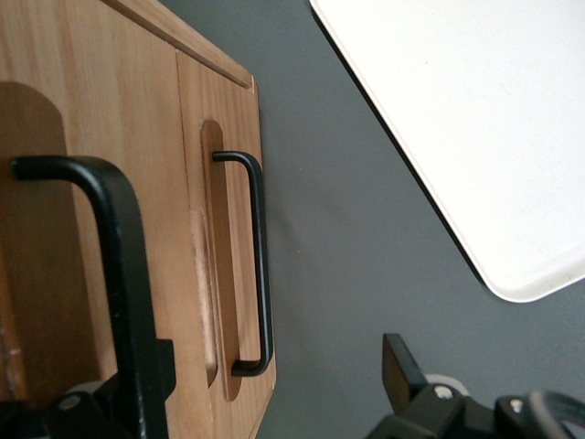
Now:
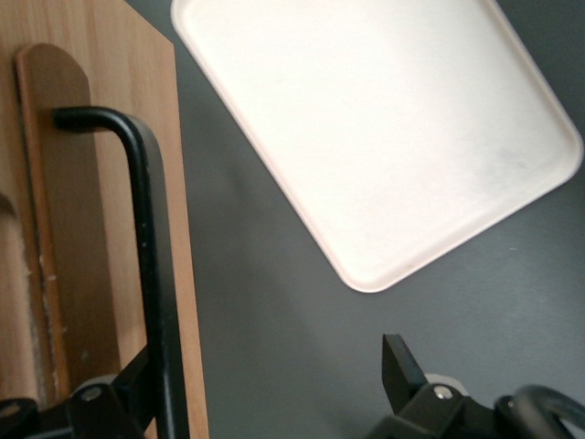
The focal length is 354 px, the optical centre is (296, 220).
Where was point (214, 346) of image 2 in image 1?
[334, 351]
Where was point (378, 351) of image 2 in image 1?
[521, 366]
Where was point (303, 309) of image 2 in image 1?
[437, 317]
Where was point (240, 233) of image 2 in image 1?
[371, 233]
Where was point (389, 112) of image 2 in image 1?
[561, 98]
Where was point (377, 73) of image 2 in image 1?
[549, 52]
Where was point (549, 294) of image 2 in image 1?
out of view
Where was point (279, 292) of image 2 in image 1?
[411, 297]
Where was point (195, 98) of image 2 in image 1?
[327, 82]
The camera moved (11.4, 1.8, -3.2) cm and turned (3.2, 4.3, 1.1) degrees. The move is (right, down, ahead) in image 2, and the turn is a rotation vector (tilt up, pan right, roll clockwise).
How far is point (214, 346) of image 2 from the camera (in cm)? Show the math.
Match in image 1: (334, 351)
Lens distortion: small
Without the rotation = (334, 351) rotated by (-3.2, -4.3, -1.1) degrees = (311, 373)
Shift in x = 311 - 214 = 97 px
Pixels from centre = 311 - 296 = 15 px
Depth = (focal length * move right - pixels from centre * move ahead) / shift = (354 * 11.4 - 15 * (-3.2)) / 97 = (4035.6 - (-48)) / 97 = 4083.6 / 97 = 42.1 cm
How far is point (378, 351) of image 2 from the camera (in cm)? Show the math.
Match in image 1: (521, 366)
Lens distortion: small
Without the rotation = (521, 366) rotated by (-3.2, -4.3, -1.1) degrees = (493, 379)
Shift in x = 493 - 378 = 115 px
Pixels from centre = 493 - 296 = 197 px
Depth = (focal length * move right - pixels from centre * move ahead) / shift = (354 * 11.4 - 197 * (-3.2)) / 115 = (4035.6 - (-630.4)) / 115 = 4666 / 115 = 40.6 cm
